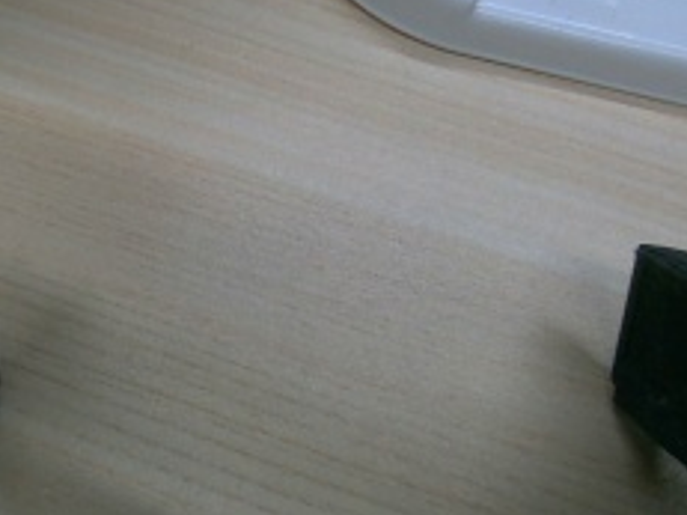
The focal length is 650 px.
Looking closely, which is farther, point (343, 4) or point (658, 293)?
point (343, 4)

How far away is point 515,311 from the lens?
0.109 metres

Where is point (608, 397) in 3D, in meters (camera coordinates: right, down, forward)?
(0.039, 0.021, 0.105)

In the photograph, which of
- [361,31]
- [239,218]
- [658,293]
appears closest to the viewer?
[658,293]

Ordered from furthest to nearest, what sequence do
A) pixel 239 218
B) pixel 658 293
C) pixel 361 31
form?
pixel 361 31 > pixel 239 218 > pixel 658 293

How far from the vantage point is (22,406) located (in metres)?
0.091

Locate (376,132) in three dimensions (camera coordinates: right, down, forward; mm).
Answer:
(6, -23, 120)

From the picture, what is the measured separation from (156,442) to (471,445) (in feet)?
0.150

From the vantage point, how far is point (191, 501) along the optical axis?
0.089 meters

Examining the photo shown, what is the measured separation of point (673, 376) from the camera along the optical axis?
8.5 centimetres

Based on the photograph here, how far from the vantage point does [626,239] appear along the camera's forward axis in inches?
4.63

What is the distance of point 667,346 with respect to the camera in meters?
0.085

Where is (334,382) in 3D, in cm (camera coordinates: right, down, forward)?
(-0.2, 1.9, 10.0)

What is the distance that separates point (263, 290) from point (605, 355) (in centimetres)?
5.4

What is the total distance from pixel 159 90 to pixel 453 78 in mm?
57

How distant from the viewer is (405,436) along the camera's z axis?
0.098 m

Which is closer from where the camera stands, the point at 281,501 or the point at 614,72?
the point at 281,501

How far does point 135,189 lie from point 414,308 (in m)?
0.051

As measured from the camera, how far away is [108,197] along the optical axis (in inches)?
4.20

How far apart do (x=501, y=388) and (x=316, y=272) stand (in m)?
0.033

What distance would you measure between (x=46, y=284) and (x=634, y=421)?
0.295 feet

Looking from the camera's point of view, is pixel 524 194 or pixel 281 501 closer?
pixel 281 501

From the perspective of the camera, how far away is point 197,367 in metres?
0.097
